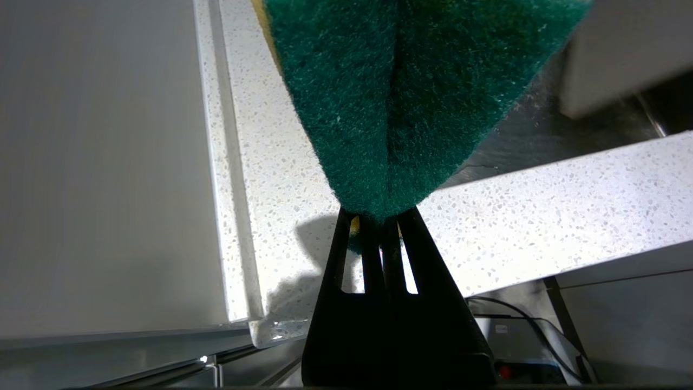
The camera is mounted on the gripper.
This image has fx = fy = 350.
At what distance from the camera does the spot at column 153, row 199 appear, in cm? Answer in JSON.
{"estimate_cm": 27.9}

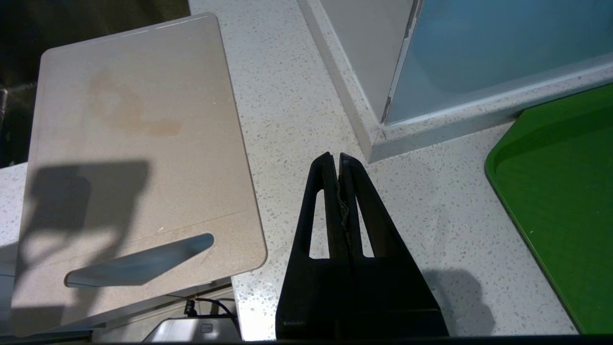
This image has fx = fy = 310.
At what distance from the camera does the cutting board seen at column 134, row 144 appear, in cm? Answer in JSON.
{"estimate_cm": 39.7}

